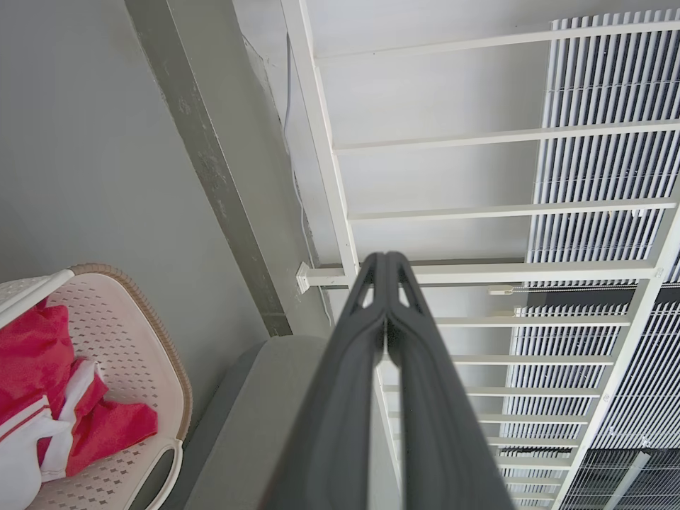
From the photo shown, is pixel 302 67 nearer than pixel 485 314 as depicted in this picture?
Yes

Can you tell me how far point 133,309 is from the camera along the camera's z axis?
0.45 meters

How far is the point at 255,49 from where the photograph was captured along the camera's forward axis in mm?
866

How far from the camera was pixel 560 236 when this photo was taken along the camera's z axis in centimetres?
86.5

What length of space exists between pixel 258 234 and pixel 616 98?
84.1 cm

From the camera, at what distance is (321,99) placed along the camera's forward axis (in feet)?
2.45

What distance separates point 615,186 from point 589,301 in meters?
0.40

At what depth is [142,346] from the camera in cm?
48.8

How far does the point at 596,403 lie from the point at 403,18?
138.0cm

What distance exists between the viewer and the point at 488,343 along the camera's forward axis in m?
1.22

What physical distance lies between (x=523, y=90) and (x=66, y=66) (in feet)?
3.13

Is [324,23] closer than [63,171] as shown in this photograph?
No

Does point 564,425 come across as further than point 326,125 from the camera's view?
Yes

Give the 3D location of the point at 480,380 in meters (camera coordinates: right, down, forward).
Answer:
(0.539, 0.481, 1.295)

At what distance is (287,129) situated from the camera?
1.02 m

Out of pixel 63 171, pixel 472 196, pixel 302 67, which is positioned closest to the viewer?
pixel 63 171

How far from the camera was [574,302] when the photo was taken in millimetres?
997

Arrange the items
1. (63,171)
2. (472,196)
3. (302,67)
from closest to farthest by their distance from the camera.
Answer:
1. (63,171)
2. (302,67)
3. (472,196)

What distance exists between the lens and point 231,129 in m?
0.75

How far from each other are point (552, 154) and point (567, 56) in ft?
0.66

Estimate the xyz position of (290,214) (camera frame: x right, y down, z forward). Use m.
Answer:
(-0.143, -0.119, 1.021)

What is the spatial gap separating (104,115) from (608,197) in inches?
40.65

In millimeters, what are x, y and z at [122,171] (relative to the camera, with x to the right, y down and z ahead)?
(-349, -135, 579)
